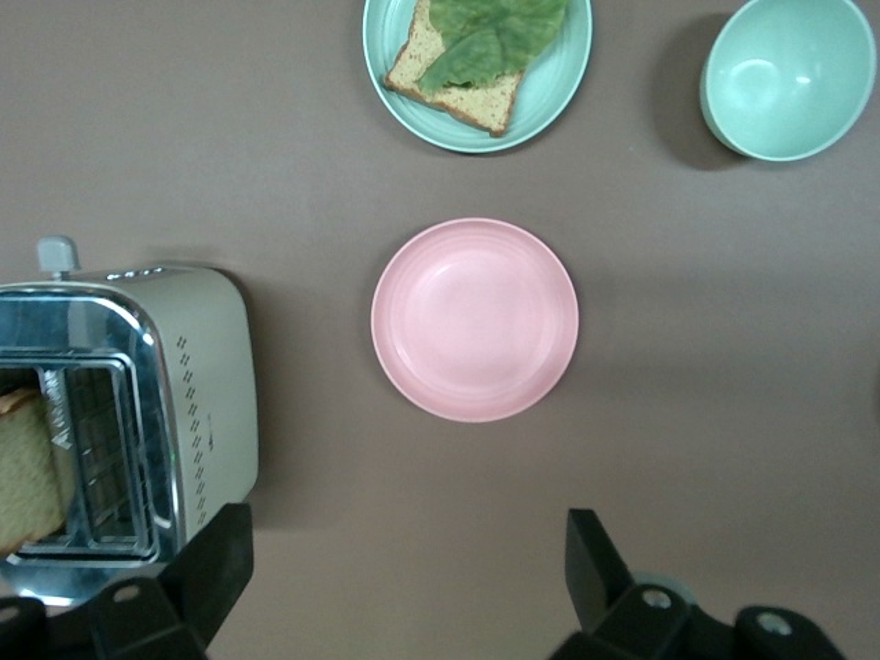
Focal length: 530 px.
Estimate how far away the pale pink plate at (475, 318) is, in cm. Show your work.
True span: about 20.1 cm
Edge pixels: (382, 274), (566, 366)
Span in pixels = sqrt((566 - 382)^2 + (366 - 274)^2) = 206 px
Depth = focal length * true span / span in pixels = 530 * 20.1 / 206 = 51.7 cm
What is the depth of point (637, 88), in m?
0.486
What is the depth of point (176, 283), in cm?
43.4
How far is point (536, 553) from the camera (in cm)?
58.3
